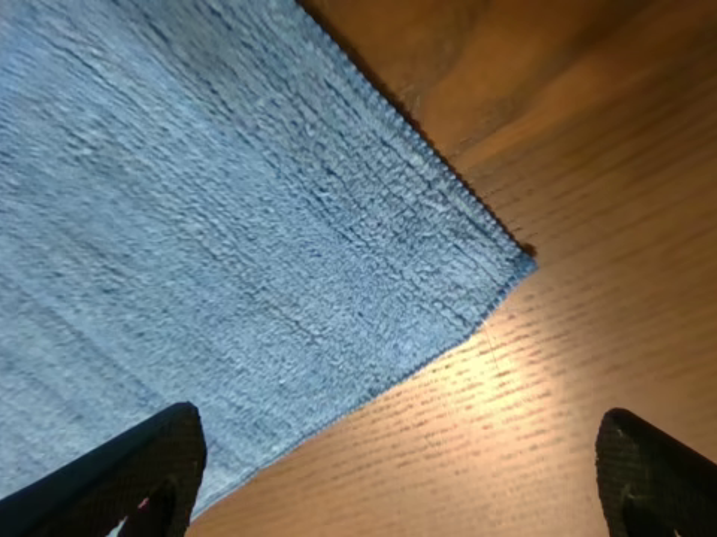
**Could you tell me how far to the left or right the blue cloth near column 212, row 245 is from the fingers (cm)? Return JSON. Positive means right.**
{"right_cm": -6.0}

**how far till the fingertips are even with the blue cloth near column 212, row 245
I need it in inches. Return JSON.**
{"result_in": 2.9}

